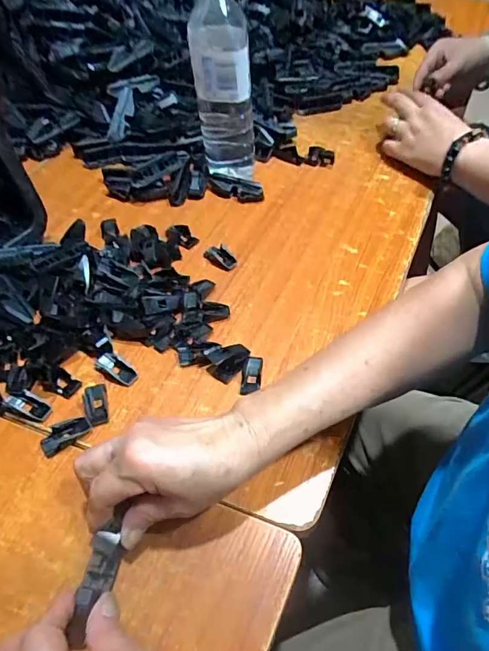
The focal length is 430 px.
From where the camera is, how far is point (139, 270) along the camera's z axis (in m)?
0.513

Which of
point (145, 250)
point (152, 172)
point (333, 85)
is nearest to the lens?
point (145, 250)

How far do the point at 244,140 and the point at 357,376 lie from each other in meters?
0.408

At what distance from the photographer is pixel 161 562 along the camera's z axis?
0.316 meters

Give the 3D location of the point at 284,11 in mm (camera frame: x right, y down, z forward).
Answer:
(78, -518, 820)

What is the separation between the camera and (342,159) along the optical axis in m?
0.651

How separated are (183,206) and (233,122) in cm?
11.7

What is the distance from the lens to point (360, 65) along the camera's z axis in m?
0.788

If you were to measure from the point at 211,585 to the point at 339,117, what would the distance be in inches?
27.53

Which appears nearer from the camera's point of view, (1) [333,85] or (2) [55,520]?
(2) [55,520]

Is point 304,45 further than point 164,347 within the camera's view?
Yes

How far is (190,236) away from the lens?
0.554m

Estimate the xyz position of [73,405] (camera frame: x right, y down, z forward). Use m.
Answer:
(-0.153, 0.077, 0.412)

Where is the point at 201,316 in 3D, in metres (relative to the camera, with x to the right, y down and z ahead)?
(-0.041, -0.004, 0.462)

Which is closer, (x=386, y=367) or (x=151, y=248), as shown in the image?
(x=386, y=367)

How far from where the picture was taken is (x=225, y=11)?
0.507 m

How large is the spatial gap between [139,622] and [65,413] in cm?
19.4

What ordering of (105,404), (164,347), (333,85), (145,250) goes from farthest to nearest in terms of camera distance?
(333,85)
(145,250)
(164,347)
(105,404)

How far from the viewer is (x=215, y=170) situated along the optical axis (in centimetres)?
61.3

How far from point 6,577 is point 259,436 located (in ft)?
0.725

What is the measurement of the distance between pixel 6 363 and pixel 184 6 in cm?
64.1

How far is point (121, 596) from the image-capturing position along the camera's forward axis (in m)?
0.304

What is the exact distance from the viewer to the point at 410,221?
555mm
